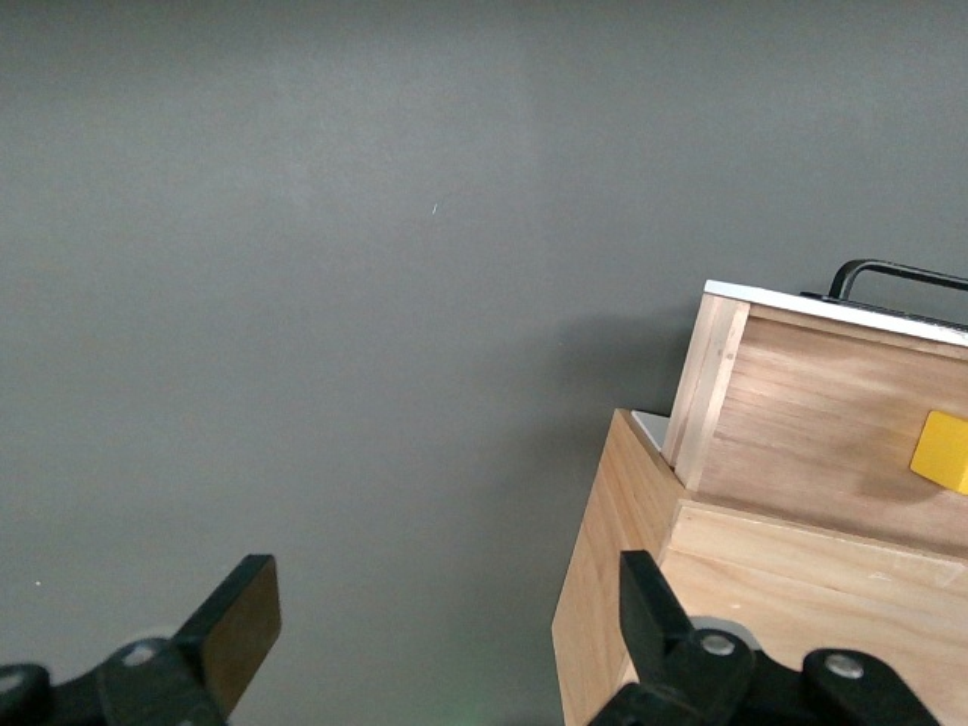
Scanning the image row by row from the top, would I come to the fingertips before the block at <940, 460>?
No.
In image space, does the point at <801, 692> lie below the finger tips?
Yes.
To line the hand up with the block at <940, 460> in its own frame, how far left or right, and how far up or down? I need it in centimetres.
The gripper should go 35 cm to the right and 3 cm down.
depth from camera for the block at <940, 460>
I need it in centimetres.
Maybe 43 cm.
